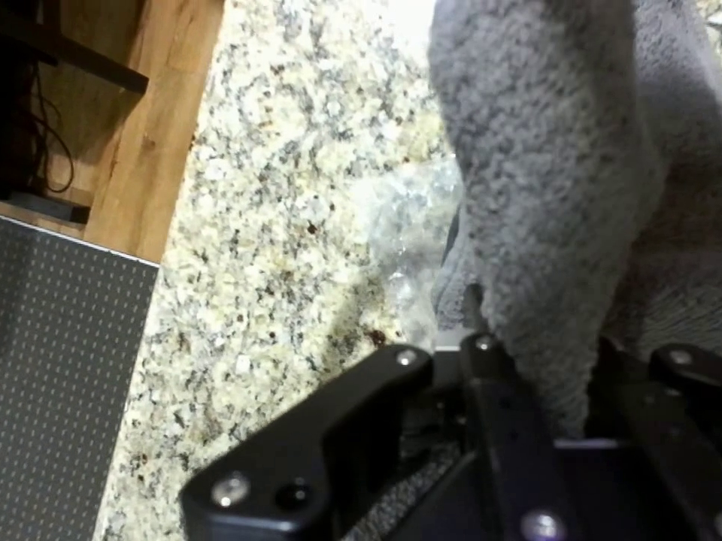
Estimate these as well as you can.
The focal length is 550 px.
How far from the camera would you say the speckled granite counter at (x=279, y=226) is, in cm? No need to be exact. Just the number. 30
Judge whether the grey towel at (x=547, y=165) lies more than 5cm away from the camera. Yes
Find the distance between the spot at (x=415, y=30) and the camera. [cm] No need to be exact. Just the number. 28
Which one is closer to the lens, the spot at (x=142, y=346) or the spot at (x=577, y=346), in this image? spot at (x=577, y=346)
